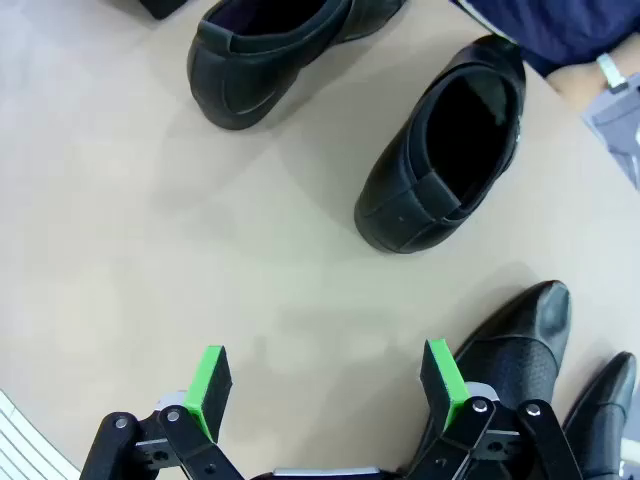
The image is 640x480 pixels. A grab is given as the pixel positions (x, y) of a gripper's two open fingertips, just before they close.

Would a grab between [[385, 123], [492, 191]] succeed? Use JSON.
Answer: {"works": true}

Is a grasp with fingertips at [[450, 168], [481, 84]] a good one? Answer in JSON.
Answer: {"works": false, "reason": "slips"}

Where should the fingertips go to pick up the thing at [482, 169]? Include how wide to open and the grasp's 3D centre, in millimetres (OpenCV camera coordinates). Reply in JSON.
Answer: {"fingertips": [[389, 115], [490, 195]], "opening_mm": 88, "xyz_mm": [81, -61, 228]}

